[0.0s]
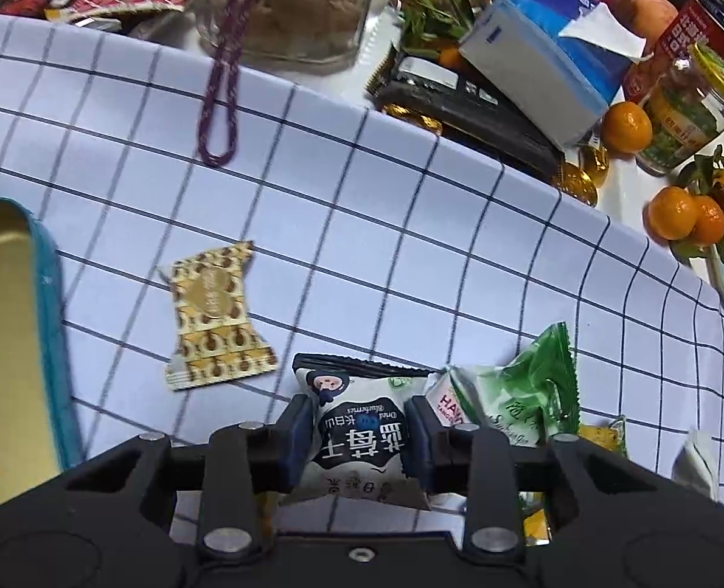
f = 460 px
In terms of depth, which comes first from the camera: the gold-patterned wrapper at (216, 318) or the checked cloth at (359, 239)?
gold-patterned wrapper

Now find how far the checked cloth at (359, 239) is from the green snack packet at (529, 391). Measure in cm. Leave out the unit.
12.0

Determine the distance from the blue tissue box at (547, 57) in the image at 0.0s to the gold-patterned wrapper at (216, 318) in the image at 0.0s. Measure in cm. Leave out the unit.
24.5

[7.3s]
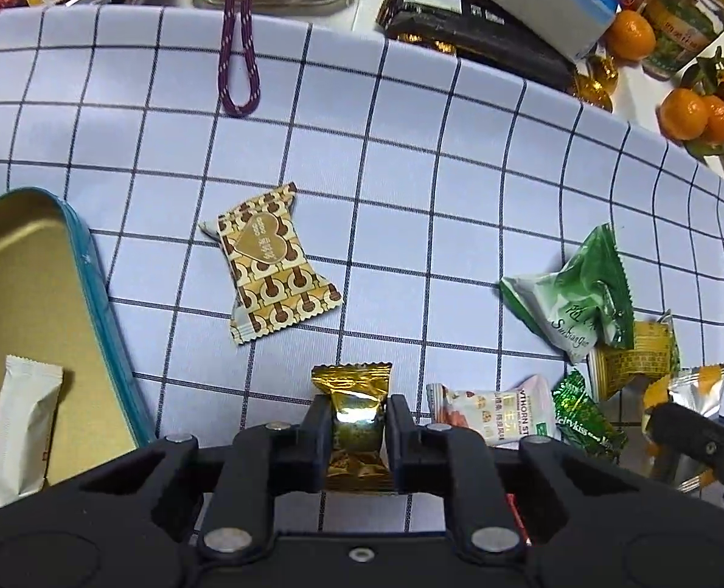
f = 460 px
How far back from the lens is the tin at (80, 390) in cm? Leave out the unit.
19.2

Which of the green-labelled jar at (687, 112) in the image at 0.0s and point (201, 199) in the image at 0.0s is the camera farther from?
green-labelled jar at (687, 112) in the image at 0.0s

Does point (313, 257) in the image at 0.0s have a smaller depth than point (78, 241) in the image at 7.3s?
no

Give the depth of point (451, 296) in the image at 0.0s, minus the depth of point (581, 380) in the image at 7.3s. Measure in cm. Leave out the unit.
3.4

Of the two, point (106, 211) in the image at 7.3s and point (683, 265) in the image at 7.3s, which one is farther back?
point (683, 265) in the image at 7.3s

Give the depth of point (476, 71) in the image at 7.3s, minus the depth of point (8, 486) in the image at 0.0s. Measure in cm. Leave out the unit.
6.2

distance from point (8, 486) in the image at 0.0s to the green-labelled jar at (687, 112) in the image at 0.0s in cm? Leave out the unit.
51.3

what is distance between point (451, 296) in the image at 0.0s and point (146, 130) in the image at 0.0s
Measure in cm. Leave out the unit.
19.7

